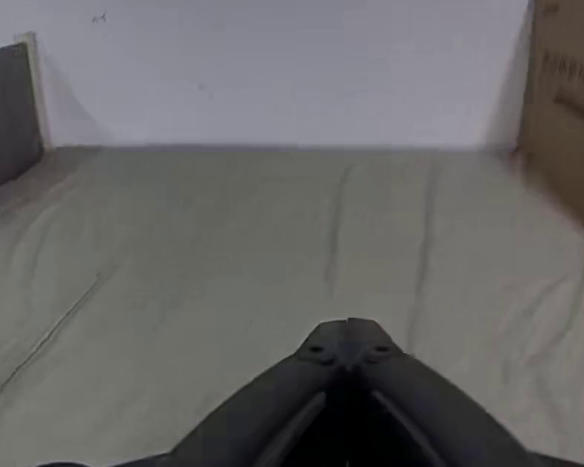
I'd like to know how much farther pixel (556, 271) is than pixel (39, 456) from where the camera is.
A) 11.8cm
B) 23.9cm
Answer:
B)
the depth at pixel (129, 89)?
A) 39.9cm
B) 68.1cm
C) 23.4cm
D) 116.2cm
Answer:
D)
Guess how far pixel (477, 118) is from the lens.
A) 57.0cm
B) 210.6cm
C) 109.6cm
Answer:
C)
distance from camera to pixel (476, 131)?
A) 111.6cm
B) 52.9cm
Answer:
A)
How far away from the viewer does pixel (575, 204) sit?
A) 41.7cm
B) 79.7cm
Answer:
B)
